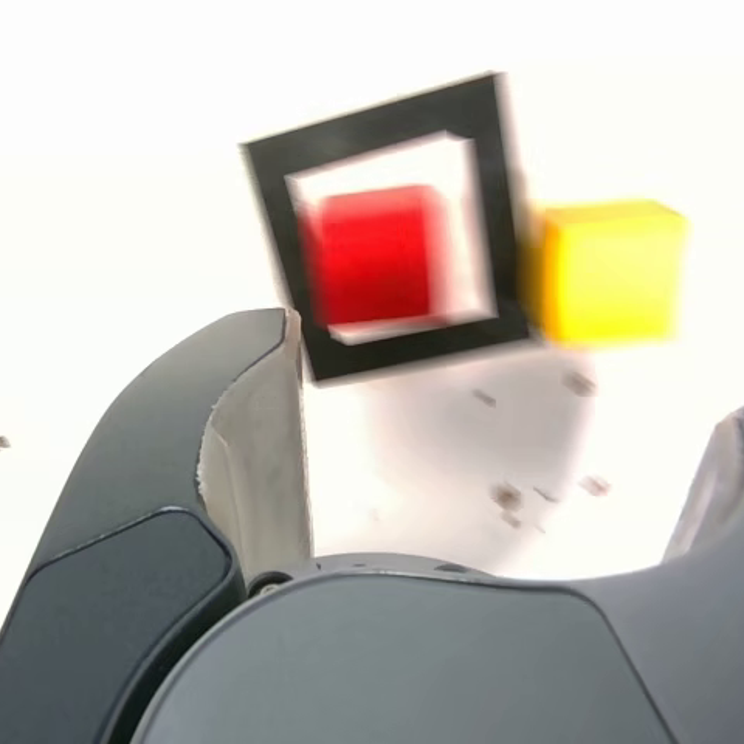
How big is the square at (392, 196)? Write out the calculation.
Physical span ≈ 10.1 cm
Opposite edges: (368, 109), (436, 357)
Span in pixels = √((436 − 368)² + (357 − 109)²) = 257 px
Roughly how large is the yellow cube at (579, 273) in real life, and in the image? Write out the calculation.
Physical span ≈ 5.6 cm
Opposite edges: (523, 273), (681, 273)
Span in pixels = 681 − 523 = 158 px
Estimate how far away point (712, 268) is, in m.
0.223
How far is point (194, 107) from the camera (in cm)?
22.1
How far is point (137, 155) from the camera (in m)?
0.231
